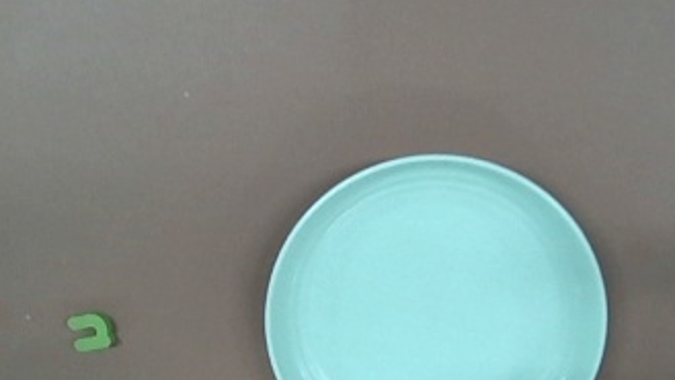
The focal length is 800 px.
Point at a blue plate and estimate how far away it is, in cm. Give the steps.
Position in the image: (433, 319)
Edges: (265, 318), (606, 318)
Apparent size = 606 - 265 = 341 px
True size ~ 19.8 cm
Distance = focal length * true size / apparent size = 800 * 19.8 / 341 = 46.5 cm
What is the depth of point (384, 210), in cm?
46.2
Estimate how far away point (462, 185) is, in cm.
45.1
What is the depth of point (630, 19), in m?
0.434
